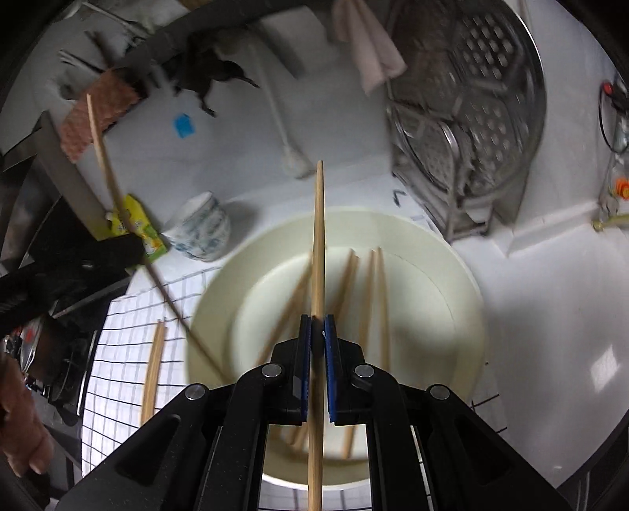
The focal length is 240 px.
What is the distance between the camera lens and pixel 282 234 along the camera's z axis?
0.309 m

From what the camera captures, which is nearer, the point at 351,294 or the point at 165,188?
the point at 351,294

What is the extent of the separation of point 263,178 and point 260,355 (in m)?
0.343

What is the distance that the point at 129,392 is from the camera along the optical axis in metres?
0.278

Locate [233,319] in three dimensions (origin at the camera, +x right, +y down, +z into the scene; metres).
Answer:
(-0.106, 0.066, 0.295)

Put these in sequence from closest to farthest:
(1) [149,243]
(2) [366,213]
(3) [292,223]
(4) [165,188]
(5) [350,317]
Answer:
(5) [350,317]
(2) [366,213]
(3) [292,223]
(4) [165,188]
(1) [149,243]

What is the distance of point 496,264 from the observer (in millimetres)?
265

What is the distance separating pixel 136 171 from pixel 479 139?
594 millimetres

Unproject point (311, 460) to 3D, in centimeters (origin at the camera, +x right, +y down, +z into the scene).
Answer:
(-0.2, 8.6, 8.3)

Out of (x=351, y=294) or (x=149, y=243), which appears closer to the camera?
(x=351, y=294)

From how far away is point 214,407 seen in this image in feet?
0.206

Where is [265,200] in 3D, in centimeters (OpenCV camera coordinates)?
(-10.5, -14.0, 47.9)

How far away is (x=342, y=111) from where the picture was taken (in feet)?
1.204

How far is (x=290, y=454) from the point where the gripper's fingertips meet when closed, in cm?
14.3

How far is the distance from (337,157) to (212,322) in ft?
1.200

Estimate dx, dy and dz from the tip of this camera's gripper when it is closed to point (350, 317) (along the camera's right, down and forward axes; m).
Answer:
(0.036, 0.017, 0.126)

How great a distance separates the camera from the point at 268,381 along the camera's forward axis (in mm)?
71

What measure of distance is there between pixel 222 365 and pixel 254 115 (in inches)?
15.58

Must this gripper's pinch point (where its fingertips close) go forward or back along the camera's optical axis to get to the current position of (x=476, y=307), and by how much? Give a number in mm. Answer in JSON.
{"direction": "forward", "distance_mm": 41}

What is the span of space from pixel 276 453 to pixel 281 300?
0.590 feet

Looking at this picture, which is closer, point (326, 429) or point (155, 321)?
point (326, 429)

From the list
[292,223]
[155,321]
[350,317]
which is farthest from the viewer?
[155,321]

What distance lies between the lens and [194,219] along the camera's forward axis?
347 mm

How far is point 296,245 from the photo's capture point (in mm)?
323

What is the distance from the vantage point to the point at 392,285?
267 mm

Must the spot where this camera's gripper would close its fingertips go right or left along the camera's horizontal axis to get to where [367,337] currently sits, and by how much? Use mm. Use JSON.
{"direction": "right", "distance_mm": 52}

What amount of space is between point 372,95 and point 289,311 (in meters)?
0.389
